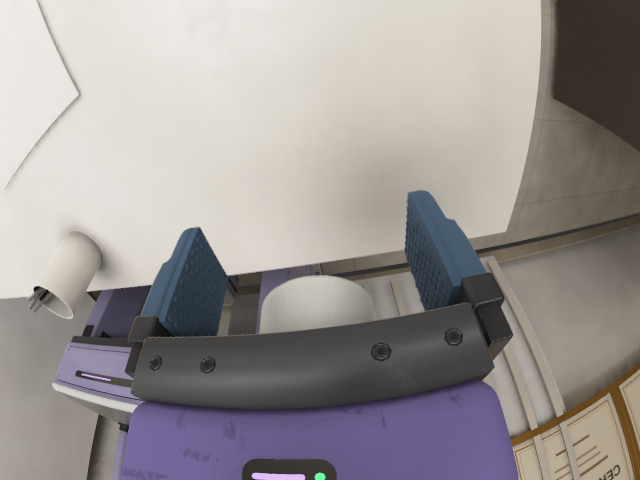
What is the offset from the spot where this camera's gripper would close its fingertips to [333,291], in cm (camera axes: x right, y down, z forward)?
(1.3, 2.7, 1.1)

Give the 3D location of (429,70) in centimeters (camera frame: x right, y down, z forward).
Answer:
(10.2, -15.7, 21.2)

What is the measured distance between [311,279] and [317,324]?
0.03 metres

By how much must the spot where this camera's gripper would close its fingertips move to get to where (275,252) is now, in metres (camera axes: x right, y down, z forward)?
(-0.051, 0.016, 0.226)

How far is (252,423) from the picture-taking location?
0.05 m

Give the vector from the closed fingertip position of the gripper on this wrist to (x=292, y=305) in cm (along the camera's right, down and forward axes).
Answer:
(-0.8, 3.3, 0.6)

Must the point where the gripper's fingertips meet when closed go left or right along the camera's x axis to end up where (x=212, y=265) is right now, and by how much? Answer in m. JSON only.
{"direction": "left", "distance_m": 0.046}

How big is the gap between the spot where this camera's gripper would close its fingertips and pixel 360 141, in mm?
169

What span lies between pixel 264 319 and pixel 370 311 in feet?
0.19

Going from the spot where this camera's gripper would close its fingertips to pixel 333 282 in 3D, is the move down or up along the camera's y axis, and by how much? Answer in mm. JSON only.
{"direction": "down", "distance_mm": 23}

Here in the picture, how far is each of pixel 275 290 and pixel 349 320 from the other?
4.6cm

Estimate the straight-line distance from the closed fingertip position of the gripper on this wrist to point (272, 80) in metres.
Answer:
0.17

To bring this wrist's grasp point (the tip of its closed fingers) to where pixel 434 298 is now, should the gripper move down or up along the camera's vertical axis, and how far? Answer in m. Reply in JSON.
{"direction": "down", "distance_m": 0.022}

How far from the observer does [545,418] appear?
2.270 feet

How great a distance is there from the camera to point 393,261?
1.50 m

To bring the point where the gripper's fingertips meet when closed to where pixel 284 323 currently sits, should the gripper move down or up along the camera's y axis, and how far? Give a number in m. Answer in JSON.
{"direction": "down", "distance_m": 0.041}

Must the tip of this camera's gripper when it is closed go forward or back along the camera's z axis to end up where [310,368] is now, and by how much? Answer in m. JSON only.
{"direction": "back", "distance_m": 0.072}

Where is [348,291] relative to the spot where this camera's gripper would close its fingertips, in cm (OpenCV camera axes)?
(2.1, 2.7, 1.4)

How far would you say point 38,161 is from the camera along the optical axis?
0.23 metres

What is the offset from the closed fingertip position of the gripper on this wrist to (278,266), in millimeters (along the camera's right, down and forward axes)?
(-50, 36, 244)
